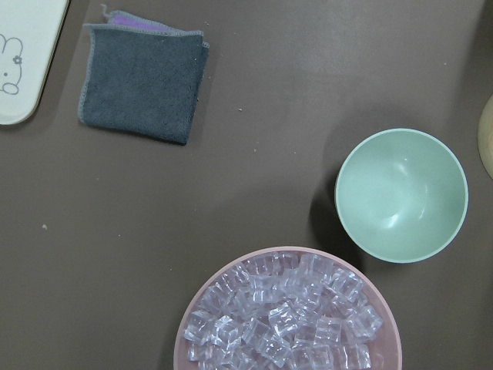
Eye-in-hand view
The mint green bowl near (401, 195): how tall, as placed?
5.3 cm
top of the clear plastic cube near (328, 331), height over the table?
6.1 cm
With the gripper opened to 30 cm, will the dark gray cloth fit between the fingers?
yes
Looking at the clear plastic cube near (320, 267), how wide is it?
2.0 cm
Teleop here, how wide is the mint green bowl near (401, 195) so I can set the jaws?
13.2 cm
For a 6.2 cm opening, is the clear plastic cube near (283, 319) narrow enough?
yes
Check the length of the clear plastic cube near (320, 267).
2.9 cm
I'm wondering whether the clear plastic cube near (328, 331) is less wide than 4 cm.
yes
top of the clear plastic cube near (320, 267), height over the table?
9.3 cm
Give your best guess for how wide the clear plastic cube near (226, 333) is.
3.0 cm
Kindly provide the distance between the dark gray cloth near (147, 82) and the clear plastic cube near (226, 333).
27.7 cm
